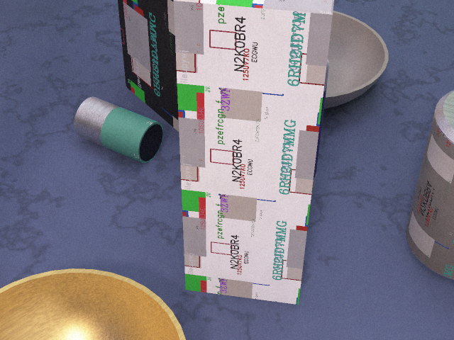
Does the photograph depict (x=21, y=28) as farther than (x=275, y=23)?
Yes

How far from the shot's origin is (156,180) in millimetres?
553

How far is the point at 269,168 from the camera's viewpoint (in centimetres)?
39.7

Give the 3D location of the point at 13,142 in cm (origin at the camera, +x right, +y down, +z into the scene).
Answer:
(-16.7, -2.1, 58.5)

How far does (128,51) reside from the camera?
0.608 m

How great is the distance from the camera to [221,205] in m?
0.421

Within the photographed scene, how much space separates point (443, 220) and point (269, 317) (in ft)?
0.401

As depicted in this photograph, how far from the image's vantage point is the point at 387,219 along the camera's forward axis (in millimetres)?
525

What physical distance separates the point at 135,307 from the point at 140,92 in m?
0.243

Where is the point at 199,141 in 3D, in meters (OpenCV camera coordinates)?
(-0.014, -0.015, 0.392)

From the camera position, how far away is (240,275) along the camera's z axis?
45.8 centimetres

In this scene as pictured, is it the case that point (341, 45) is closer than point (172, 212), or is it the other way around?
point (172, 212)

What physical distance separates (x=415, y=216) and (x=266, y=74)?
0.592ft

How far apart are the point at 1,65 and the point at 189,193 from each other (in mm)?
323

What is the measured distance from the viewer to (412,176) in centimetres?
56.0

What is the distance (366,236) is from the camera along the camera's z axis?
51.3 cm

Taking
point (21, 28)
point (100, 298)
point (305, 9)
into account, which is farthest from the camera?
point (21, 28)

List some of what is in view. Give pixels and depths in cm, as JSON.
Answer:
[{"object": "box", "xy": [249, 139], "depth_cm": 38.6}]
